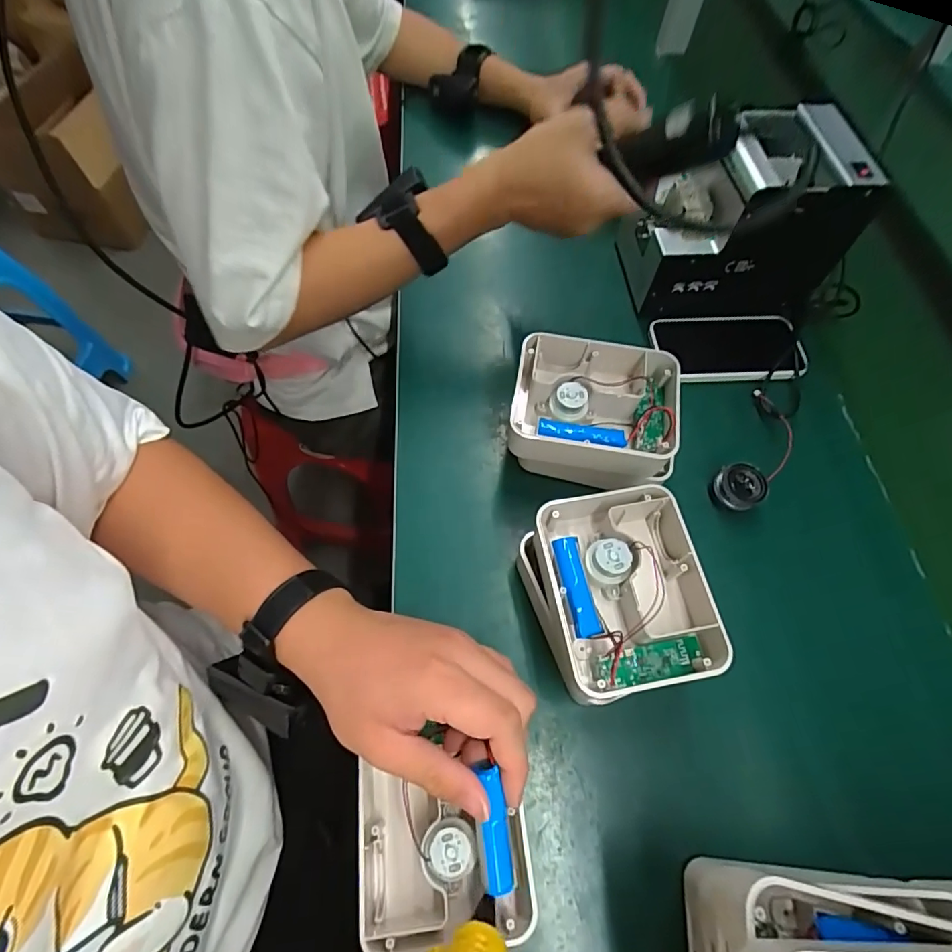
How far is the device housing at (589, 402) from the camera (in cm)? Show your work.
Edges: (510, 410), (679, 410)
True size ≈ 14.1 cm
Size in pixels = 679 - 510 = 169 px
Focal length ≈ 520 px
Depth = focal length * true size / size in pixels = 520 * 14.1 / 169 = 43.4 cm
